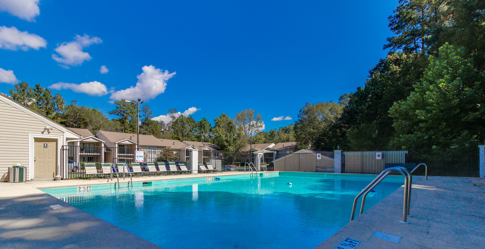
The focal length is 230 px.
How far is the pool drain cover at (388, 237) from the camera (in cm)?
260.2
